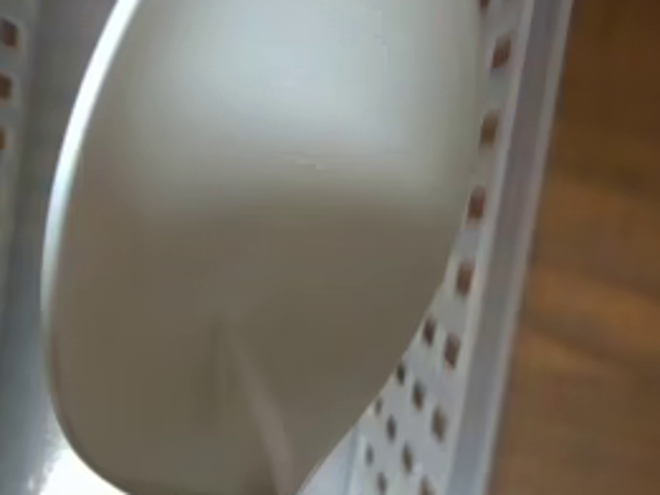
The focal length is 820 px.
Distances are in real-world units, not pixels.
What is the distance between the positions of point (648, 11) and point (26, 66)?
166mm

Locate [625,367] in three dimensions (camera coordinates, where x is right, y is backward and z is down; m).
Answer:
(0.080, -0.234, 0.033)

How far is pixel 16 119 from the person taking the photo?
0.715 ft

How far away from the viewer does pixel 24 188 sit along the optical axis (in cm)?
22.2

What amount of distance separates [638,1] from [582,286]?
76 mm

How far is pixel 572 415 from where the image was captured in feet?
0.77

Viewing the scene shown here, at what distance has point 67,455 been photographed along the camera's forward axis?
0.745 feet

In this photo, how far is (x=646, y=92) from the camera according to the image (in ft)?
0.75

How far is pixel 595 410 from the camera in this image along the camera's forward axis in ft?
0.77

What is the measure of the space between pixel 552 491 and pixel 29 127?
17.8 cm

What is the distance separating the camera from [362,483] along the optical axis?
22.5cm

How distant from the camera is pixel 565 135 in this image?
0.751 feet

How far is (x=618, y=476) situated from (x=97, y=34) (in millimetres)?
188

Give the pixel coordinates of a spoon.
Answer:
[269, 205]

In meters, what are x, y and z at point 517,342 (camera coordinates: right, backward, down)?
(0.051, -0.233, 0.026)
